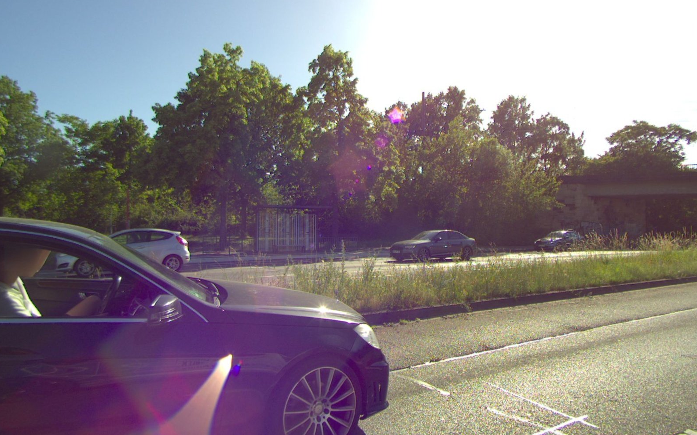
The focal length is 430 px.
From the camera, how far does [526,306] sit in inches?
302

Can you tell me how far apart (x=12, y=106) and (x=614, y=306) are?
50.6m

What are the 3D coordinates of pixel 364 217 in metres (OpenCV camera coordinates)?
(1.36, -0.01, 37.78)

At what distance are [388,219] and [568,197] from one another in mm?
17637

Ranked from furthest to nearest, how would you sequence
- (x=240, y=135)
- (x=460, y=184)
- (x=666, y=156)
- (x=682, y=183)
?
(x=666, y=156)
(x=682, y=183)
(x=460, y=184)
(x=240, y=135)

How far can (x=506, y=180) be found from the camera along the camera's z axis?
1537 inches

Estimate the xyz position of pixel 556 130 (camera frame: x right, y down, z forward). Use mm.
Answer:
(26719, -10811, 57097)

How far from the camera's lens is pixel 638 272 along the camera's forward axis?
11.3m

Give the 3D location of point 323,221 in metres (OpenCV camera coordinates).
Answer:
(-2.12, 0.32, 36.59)

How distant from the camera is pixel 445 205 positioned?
34519mm

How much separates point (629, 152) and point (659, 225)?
992 cm

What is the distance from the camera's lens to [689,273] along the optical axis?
12361 mm

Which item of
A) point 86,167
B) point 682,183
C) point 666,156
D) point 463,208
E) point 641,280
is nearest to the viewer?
point 641,280

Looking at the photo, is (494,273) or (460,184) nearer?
(494,273)

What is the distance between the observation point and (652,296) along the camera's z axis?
9.20 m

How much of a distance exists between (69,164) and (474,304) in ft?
171

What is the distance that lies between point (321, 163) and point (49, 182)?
31.9 metres

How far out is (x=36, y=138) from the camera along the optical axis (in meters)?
42.3

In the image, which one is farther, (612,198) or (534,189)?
(612,198)

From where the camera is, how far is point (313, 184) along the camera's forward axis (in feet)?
106

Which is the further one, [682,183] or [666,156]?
[666,156]

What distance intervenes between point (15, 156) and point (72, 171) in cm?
547

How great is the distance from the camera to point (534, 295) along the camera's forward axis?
8505 mm
